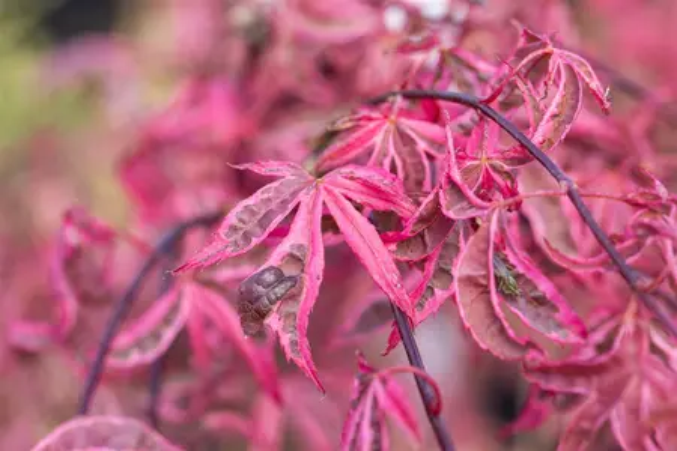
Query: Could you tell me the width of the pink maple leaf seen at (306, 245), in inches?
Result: 2.1 inches.
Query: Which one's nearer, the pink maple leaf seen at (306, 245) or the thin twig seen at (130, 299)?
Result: The pink maple leaf.
